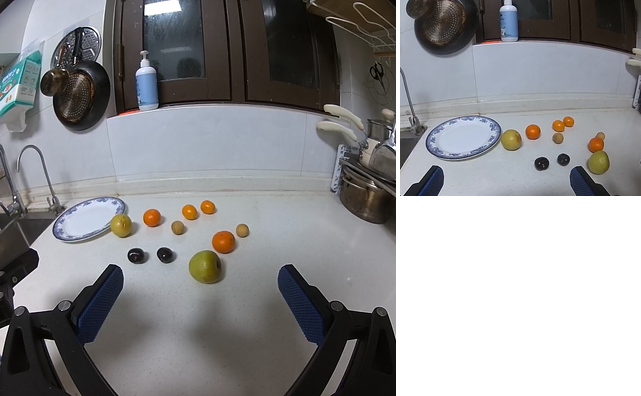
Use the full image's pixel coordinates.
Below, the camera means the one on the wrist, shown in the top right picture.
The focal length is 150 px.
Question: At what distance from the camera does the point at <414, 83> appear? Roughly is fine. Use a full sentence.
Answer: Seen from the camera, the point at <414, 83> lies at a depth of 48 cm.

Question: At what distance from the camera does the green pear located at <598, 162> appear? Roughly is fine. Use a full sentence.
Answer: Seen from the camera, the green pear located at <598, 162> lies at a depth of 26 cm.

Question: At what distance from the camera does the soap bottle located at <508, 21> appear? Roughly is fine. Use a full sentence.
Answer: Seen from the camera, the soap bottle located at <508, 21> lies at a depth of 46 cm.

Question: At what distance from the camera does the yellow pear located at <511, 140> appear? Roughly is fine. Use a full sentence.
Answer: Seen from the camera, the yellow pear located at <511, 140> lies at a depth of 33 cm.

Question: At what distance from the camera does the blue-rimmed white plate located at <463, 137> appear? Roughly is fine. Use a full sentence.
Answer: Seen from the camera, the blue-rimmed white plate located at <463, 137> lies at a depth of 39 cm.

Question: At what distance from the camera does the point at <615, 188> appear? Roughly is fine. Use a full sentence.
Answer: Seen from the camera, the point at <615, 188> lies at a depth of 23 cm.

